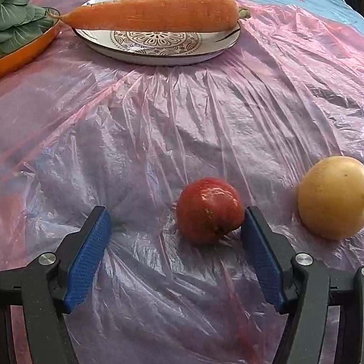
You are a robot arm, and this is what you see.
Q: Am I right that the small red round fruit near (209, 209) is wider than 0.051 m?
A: No.
